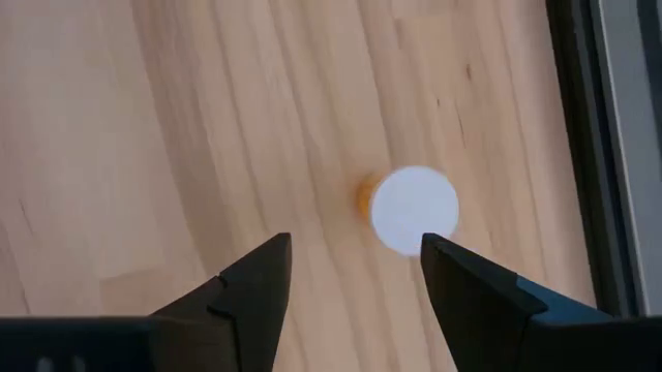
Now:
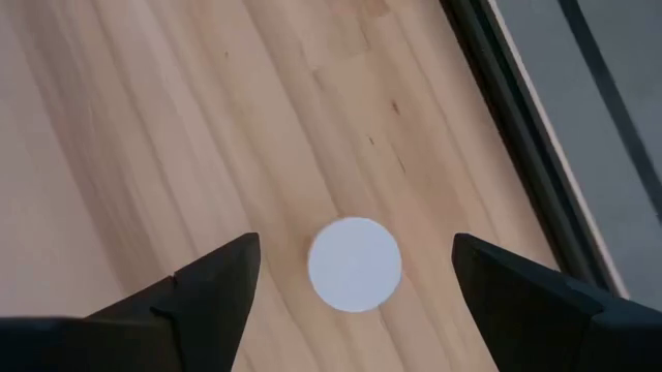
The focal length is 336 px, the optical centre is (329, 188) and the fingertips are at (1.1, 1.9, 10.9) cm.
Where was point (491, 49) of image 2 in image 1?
[584, 34]
